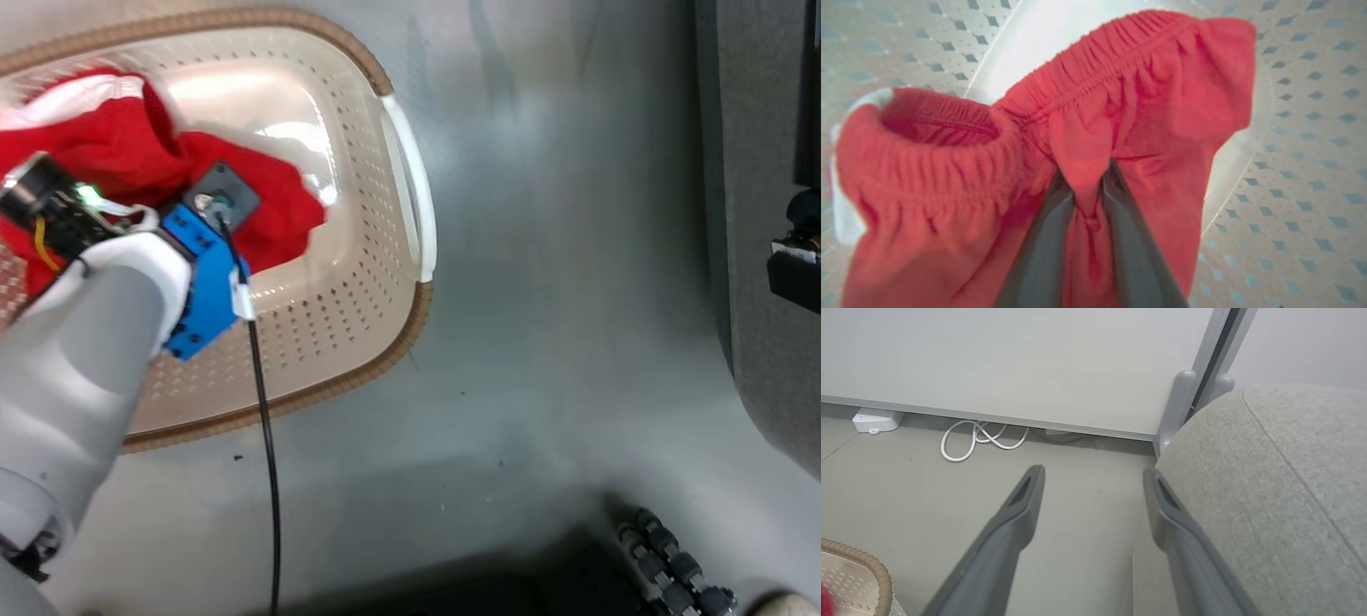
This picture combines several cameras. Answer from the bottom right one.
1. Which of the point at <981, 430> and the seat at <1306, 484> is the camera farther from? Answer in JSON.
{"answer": "point at <981, 430>"}
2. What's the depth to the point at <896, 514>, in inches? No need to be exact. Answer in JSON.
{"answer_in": 18}
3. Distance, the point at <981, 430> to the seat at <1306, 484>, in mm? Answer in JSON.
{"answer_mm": 662}
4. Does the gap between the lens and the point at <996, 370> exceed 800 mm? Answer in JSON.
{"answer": false}
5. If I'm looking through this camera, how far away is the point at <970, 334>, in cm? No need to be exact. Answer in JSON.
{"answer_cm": 46}
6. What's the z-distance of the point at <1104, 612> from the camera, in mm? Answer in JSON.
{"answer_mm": 375}
